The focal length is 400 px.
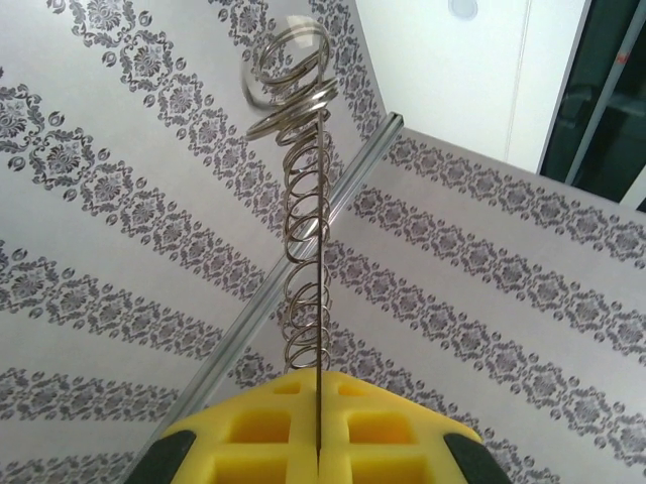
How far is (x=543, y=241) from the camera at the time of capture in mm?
670

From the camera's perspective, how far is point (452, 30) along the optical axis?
4.978ft

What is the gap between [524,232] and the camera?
0.685m

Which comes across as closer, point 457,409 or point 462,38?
point 457,409

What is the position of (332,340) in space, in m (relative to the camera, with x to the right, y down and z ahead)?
(0.030, 0.173, 0.725)

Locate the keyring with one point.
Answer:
[322, 262]

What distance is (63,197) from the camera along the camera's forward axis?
41.7 centimetres

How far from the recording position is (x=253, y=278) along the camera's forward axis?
0.754 meters

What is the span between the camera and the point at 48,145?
38.4 cm

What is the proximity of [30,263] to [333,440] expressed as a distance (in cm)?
47.5

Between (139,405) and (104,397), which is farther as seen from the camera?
(139,405)

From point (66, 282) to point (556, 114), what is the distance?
7.752ft

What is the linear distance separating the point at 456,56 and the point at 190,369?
1.587 m

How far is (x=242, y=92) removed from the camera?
53.6 centimetres

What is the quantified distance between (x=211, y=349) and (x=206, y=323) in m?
0.076

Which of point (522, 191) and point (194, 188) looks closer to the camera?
point (194, 188)

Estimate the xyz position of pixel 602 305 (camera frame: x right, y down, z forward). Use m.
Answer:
(0.442, 0.092, 0.607)

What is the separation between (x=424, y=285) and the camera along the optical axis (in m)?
0.708
